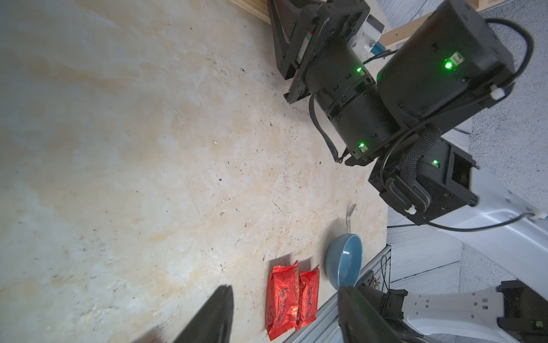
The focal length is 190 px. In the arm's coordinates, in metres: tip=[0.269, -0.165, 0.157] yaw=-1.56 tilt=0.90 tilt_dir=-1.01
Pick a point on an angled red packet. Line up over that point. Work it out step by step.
Angled red packet: pixel (282, 288)
Where the gripper would land: (176, 231)
Offset right in the picture ≈ 0.137 m
Offset up in the picture ≈ -0.105 m
Picture right, in the arm's axes = (cos(yaw), sin(yaw)) = (cos(-1.56), sin(-1.56)) = (0.011, -1.000)
Picture up, in the arm's axes = (-sin(yaw), cos(yaw)) = (1.000, 0.011)
Move = offset right × picture right + offset up × picture up = 0.137 × (0.011, -1.000) + (-0.105) × (1.000, 0.011) = (-0.103, -0.138) m
Target = tip + move = (0.269, -0.165) + (-0.103, -0.138) = (0.166, -0.303) m
Length of the move = √((-0.103)² + (-0.138)²) = 0.172 m
Lined up already (within 0.02 m)? 0.172 ≥ 0.02, so no
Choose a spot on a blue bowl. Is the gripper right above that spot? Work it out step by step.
Blue bowl: pixel (347, 267)
Where the gripper would land: (176, 231)
Offset right in the picture ≈ 0.342 m
Offset up in the picture ≈ -0.145 m
Picture right, in the arm's axes = (cos(yaw), sin(yaw)) = (cos(-1.56), sin(-1.56)) = (0.011, -1.000)
Picture up, in the arm's axes = (-sin(yaw), cos(yaw)) = (1.000, 0.011)
Move = offset right × picture right + offset up × picture up = 0.342 × (0.011, -1.000) + (-0.145) × (1.000, 0.011) = (-0.141, -0.344) m
Target = tip + move = (0.269, -0.165) + (-0.141, -0.344) = (0.128, -0.509) m
Length of the move = √((-0.141)² + (-0.344)²) = 0.372 m
Lined up (within 0.02 m)? 0.372 ≥ 0.02, so no
